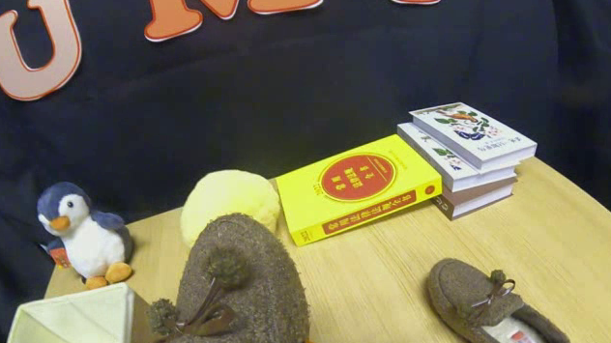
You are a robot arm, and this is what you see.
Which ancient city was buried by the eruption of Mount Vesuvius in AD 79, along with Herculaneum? The city of Pompeii was buried by the eruption.
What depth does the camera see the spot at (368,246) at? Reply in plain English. Its depth is about 47.1 cm.
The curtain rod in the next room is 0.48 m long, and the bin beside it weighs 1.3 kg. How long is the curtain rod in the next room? 0.48 m
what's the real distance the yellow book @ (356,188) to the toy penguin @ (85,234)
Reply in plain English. roughly 47.9 cm
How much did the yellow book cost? Can't tell from the photo
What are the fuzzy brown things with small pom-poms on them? They are a pair of slippers.
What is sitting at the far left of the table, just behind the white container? A plush penguin
